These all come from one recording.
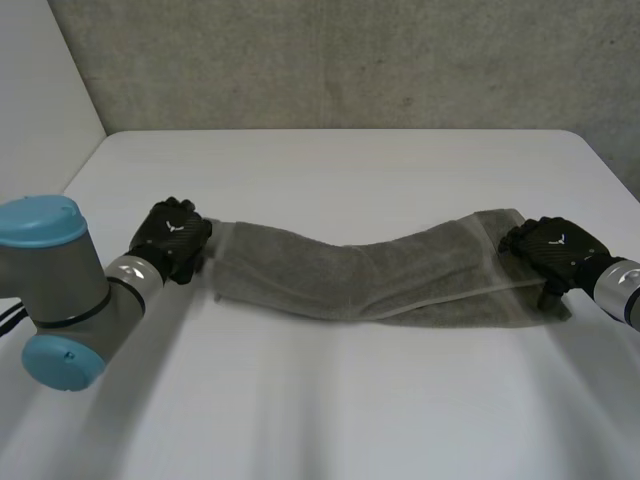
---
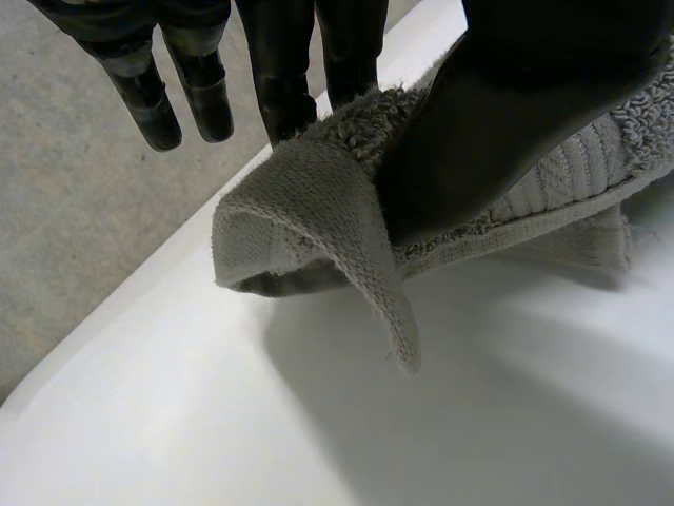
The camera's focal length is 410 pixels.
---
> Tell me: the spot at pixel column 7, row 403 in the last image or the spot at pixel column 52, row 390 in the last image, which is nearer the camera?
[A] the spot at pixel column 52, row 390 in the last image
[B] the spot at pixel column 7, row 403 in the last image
[A]
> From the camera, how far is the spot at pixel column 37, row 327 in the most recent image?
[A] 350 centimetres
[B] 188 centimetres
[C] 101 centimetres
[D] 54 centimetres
[D]
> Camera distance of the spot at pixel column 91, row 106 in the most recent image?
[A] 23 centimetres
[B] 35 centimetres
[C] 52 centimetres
[C]
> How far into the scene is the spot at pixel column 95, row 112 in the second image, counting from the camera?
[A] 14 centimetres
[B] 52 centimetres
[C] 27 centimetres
[B]
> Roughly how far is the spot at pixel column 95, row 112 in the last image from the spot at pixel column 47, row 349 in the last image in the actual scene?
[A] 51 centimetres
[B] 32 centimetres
[B]
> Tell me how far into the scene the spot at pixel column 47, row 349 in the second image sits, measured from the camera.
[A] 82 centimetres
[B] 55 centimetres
[B]
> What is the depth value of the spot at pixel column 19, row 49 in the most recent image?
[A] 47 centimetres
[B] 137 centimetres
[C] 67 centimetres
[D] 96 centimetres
[A]
